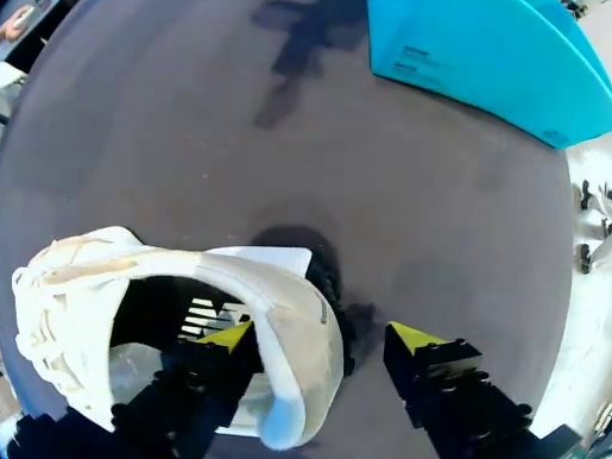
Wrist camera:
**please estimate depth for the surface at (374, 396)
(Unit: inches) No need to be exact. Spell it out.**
seven inches

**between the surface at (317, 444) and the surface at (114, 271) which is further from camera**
the surface at (317, 444)

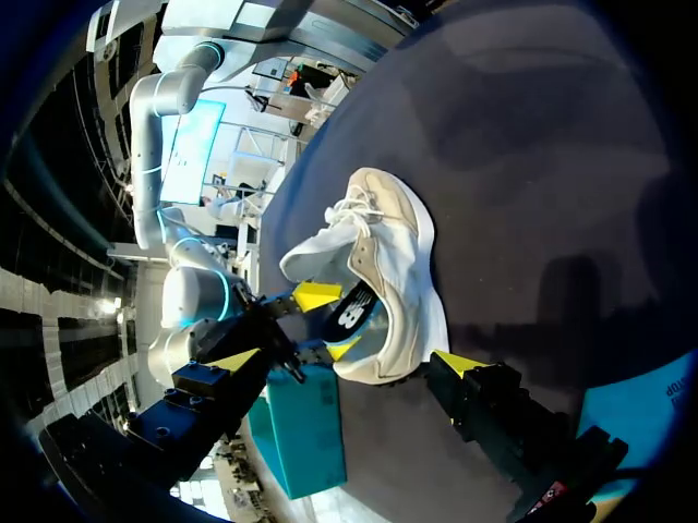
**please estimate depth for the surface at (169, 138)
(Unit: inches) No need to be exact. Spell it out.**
fifty-three inches

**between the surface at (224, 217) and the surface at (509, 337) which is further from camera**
the surface at (224, 217)

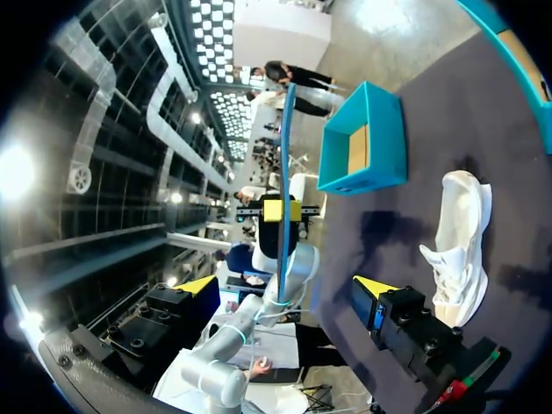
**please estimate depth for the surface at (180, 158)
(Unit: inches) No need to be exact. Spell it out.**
two hundred forty-two inches

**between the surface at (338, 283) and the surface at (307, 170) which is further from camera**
the surface at (307, 170)

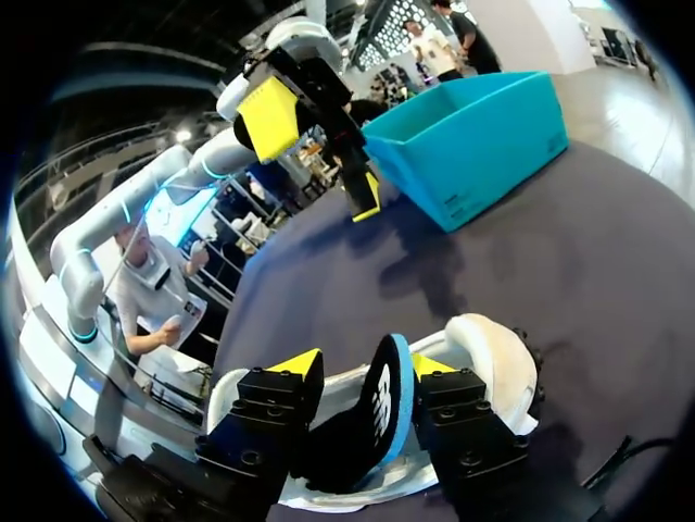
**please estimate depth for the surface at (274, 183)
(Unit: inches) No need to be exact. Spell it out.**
one hundred ten inches

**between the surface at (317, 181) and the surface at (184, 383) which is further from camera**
the surface at (317, 181)

